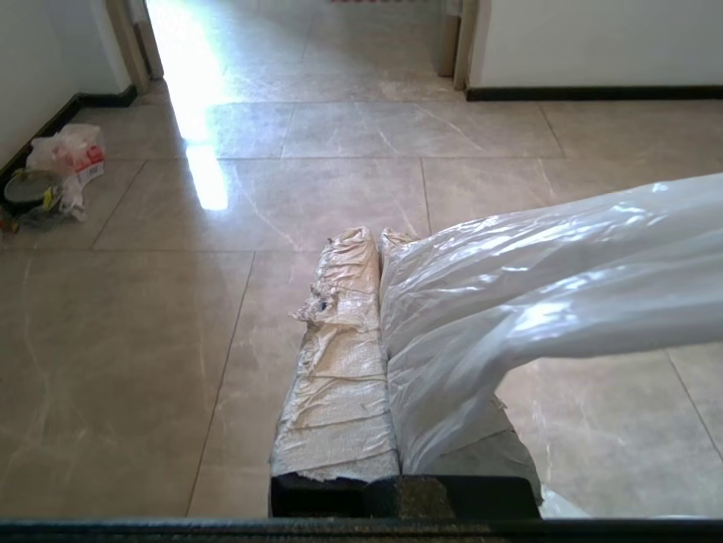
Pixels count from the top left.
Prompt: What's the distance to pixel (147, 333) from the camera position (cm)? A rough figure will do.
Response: ~94 cm.

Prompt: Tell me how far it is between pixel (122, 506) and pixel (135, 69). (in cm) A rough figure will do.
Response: ~153 cm.

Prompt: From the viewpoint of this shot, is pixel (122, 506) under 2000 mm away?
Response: Yep.

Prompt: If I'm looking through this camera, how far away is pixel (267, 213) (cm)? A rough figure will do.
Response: ~122 cm.

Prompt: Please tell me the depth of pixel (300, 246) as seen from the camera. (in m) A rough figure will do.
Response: ~1.13 m.

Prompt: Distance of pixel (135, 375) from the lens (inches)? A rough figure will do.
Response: ~34 in.

